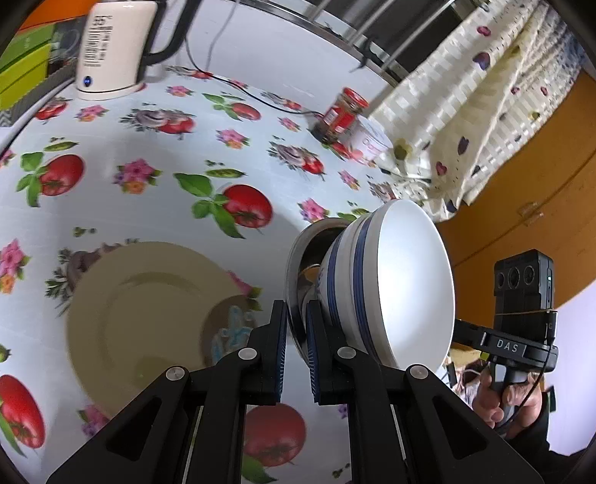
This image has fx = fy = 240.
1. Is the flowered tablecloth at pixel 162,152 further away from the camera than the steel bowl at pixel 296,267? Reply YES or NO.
YES
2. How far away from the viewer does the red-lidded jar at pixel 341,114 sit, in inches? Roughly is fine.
The depth is 17 in.
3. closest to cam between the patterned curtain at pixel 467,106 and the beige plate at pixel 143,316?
The nearer one is the beige plate.
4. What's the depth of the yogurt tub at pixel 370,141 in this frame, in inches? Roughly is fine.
19 in.
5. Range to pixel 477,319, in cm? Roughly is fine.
It's roughly 78 cm from the lens.
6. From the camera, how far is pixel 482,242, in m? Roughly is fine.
Around 0.82 m.
